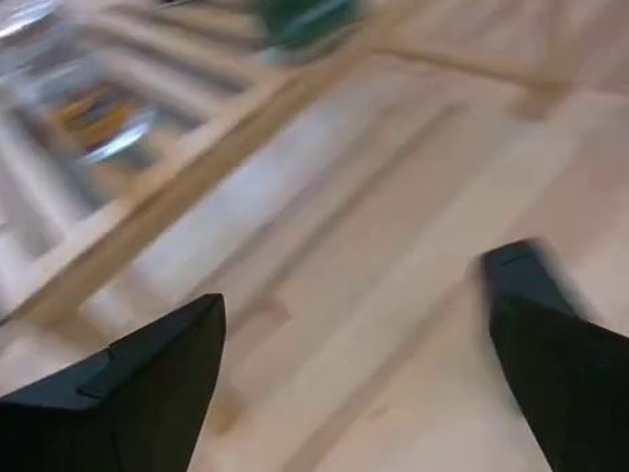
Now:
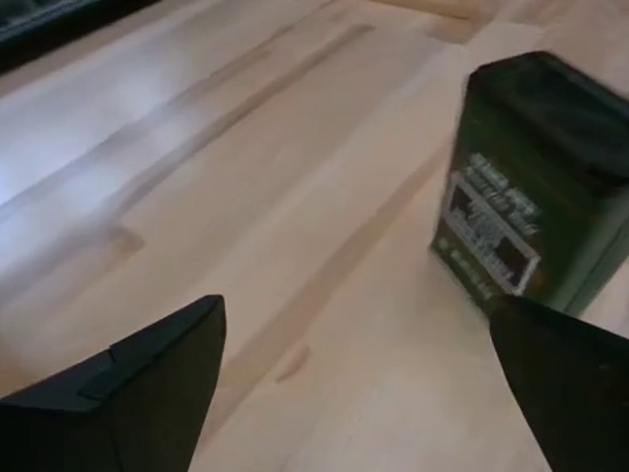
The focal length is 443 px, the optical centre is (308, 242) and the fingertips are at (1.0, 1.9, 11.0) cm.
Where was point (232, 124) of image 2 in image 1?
[346, 215]
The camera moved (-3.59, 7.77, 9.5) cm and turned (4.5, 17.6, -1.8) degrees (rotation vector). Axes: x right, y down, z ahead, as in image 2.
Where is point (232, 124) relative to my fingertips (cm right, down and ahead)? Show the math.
Same point in image 1: (346, 215)
Lens distortion: small
With the camera's turn undone = (346, 215) rotated by (-4.5, -17.6, 1.8) degrees = (208, 249)
Shift in y = 249 − 124 = 125 px
Pixels from centre = 249 − 242 = 7 px
Depth = (focal length × move down − pixels from centre × move ahead) ÷ shift = (443 × 7.77 − 7 × 9.5) ÷ 125 = (3442.11 − 66.5) ÷ 125 = 3375.61 ÷ 125 = 27.0 cm
Right of the camera = (x − centre x) × depth ÷ focal length = (232 − 308) × 27.0 ÷ 443 = -4.6 cm
Down from the camera = (y − centre y) × depth ÷ focal length = (124 − 242) × 27.0 ÷ 443 = -7.2 cm
Offset = (right, down, depth) − fingertips = (-4.6, -7.2, 27.0) − (1.0, 1.9, 11.0) = (-5.6, -9.1, 16.0) cm
Between the fingers? no
